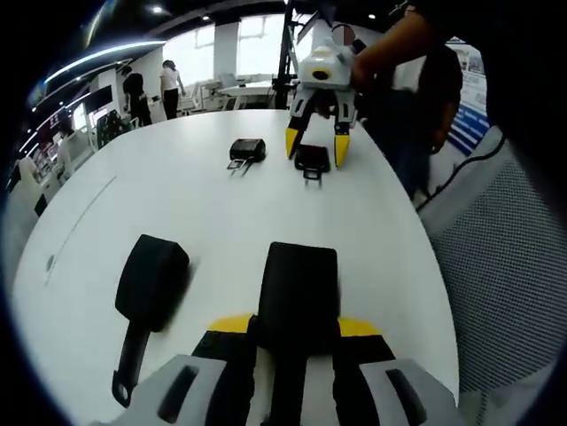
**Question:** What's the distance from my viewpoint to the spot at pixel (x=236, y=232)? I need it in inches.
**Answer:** About 7.0 inches from the camera.

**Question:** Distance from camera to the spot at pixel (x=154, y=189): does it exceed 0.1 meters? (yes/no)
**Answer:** Yes

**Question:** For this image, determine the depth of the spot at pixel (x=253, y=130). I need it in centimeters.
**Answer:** Estimated at 38.6 centimeters.

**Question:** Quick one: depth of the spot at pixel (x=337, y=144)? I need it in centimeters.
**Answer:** Somewhere near 24.9 centimeters.

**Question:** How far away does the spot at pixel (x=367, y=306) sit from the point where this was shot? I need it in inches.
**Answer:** Roughly 5.2 inches.

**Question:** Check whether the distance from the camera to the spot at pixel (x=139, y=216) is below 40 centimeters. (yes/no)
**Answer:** Yes

